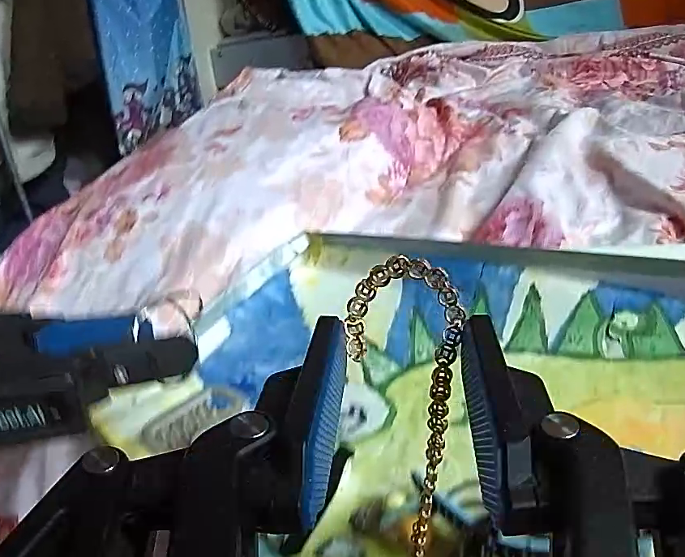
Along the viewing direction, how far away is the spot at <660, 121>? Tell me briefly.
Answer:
Looks like 58.7 cm.
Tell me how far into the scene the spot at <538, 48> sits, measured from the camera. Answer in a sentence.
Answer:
The depth is 105.0 cm.
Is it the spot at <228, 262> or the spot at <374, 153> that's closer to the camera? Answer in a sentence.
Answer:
The spot at <228, 262> is in front.
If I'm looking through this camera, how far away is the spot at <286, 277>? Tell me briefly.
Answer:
41.2 cm or so.
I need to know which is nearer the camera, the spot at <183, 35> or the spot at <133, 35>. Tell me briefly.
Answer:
Closer: the spot at <133, 35>
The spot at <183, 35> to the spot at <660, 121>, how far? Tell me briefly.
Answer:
Approximately 124.7 cm.
